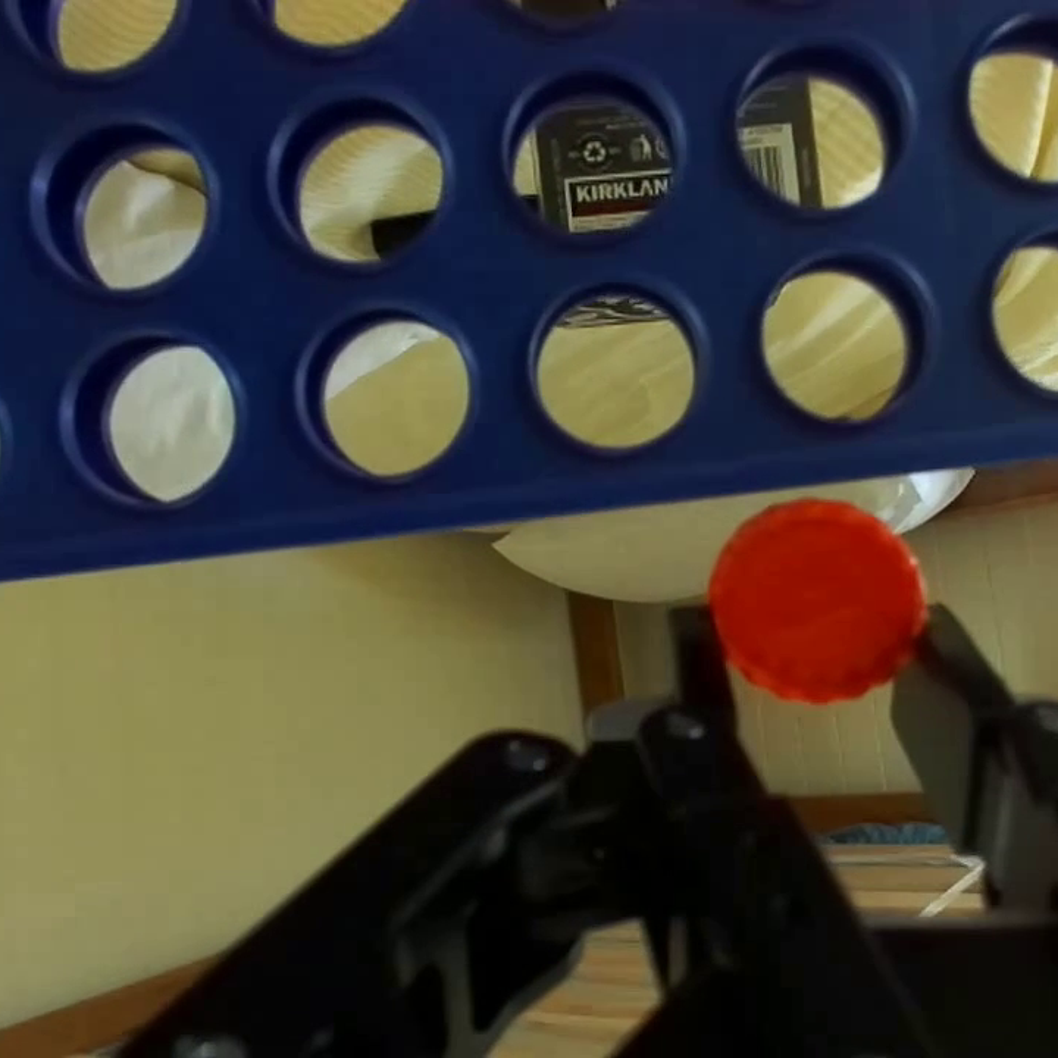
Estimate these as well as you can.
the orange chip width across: 3.0 cm
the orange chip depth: 15.5 cm
